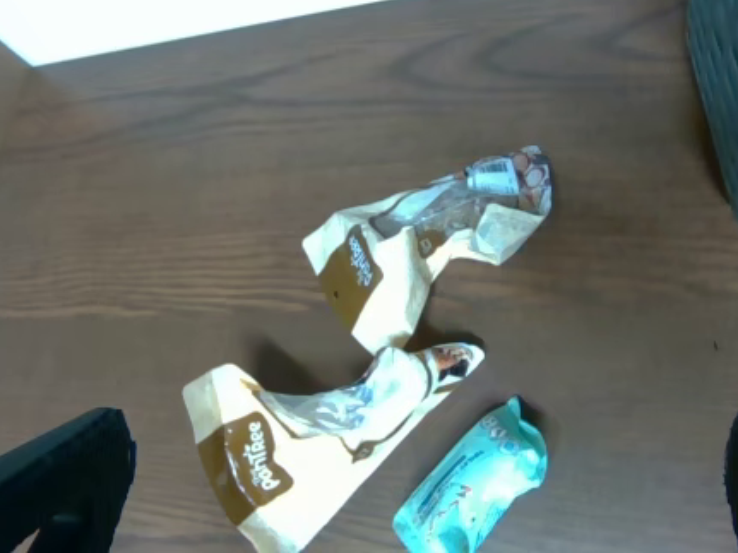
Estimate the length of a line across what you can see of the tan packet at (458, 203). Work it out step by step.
Physical size ≈ 22.1 cm
Endpoints: (333, 308), (530, 145)
Apparent size = √((530 - 333)² + (308 - 145)²) = 256 px
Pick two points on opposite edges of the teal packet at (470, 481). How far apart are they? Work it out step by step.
Physical size ≈ 5.3 cm
Endpoints: (445, 457), (503, 513)
Apparent size = √((503 - 445)² + (513 - 457)²) = 81 px
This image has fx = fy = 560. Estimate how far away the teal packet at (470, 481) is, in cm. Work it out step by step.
Distance from the camera = focal length × physical size / apparent size = 560 × 5.3 / 81 = 36.6 cm
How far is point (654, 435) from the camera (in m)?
0.381
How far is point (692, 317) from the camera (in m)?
0.403
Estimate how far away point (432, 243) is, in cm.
45.3
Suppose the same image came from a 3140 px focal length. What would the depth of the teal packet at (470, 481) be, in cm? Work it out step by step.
Distance from the camera = focal length × physical size / apparent size = 3140 × 5.3 / 81 = 205.5 cm
